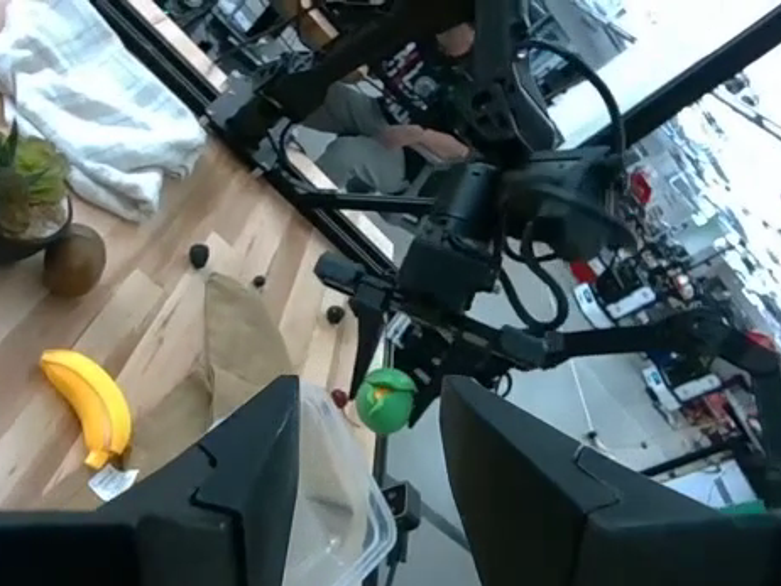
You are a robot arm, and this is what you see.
If y counts upward from the bottom of the image, does min(y of the brown kiwi, y of the banana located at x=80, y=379) equal the y of the brown kiwi? no
Suppose the arm on whichever side of the frame is closer handles the brown kiwi. Is that the left-side arm? yes
A card covers exactly one half of the image, left or right. Which half must it be if the brown kiwi is hidden? left
